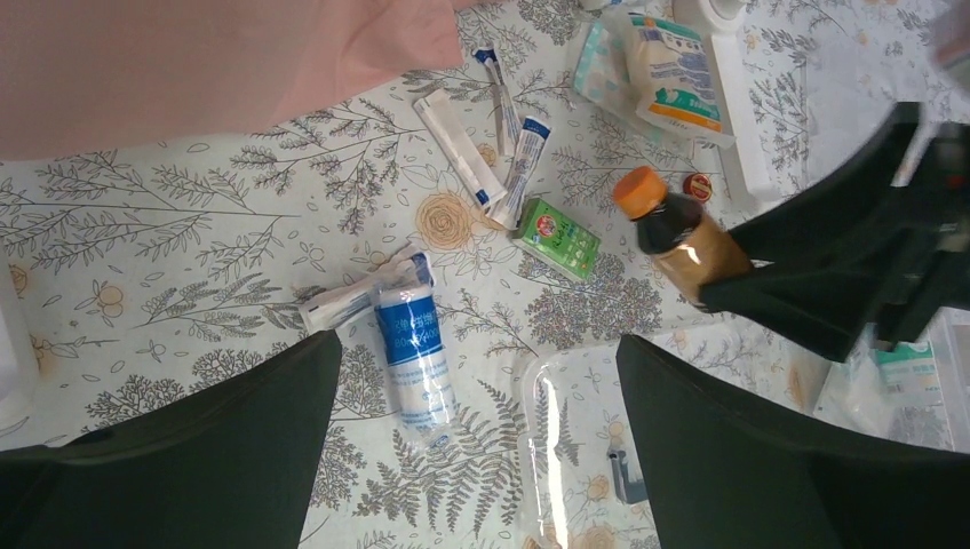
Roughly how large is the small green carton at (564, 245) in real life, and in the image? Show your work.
Real size ~ 6.1 cm
Edge pixels: (522, 217), (593, 265)
Size in pixels = sqrt((593 - 522)**2 + (265 - 217)**2) = 86 px
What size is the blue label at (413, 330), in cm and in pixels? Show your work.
Real size ~ 3.2 cm
Edge pixels: (384, 337), (439, 324)
Size in pixels = sqrt((439 - 384)**2 + (337 - 324)**2) = 57 px
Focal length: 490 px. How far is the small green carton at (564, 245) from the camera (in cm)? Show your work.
Distance = focal length * real size / size in pixels = 490 * 6.1 / 86 = 34.8 cm
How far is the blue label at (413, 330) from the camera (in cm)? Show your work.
Distance = focal length * real size / size in pixels = 490 * 3.2 / 57 = 27.5 cm
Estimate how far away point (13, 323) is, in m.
0.231
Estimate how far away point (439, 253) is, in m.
0.327
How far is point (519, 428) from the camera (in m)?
0.337
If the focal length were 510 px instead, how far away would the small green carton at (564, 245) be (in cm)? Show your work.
Distance = focal length * real size / size in pixels = 510 * 6.1 / 86 = 36.2 cm
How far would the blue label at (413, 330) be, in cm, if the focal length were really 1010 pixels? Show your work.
Distance = focal length * real size / size in pixels = 1010 * 3.2 / 57 = 56.7 cm
